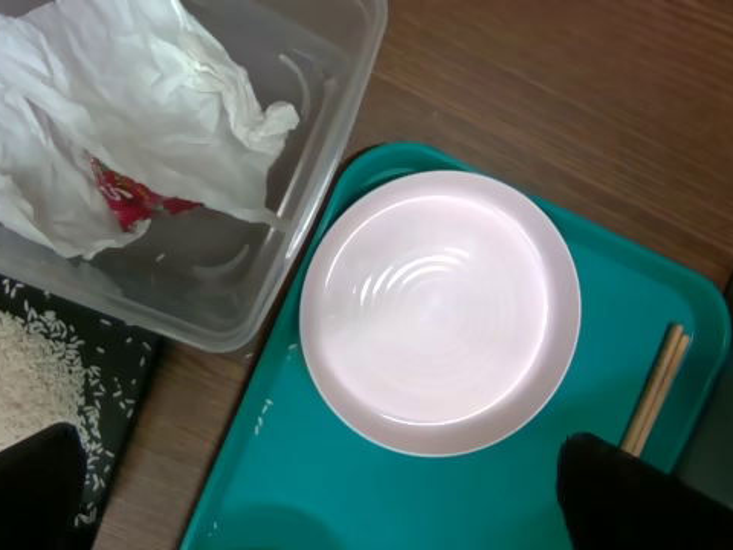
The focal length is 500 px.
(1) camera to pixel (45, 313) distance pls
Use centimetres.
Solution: approximately 29.8 cm
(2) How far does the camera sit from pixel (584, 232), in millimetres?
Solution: approximately 355 mm
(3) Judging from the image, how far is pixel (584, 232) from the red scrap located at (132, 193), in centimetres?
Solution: approximately 29.2 cm
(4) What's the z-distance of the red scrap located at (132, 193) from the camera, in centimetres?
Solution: approximately 25.0 cm
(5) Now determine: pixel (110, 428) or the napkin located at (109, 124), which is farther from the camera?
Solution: pixel (110, 428)
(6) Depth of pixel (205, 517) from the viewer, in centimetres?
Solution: approximately 32.7 cm
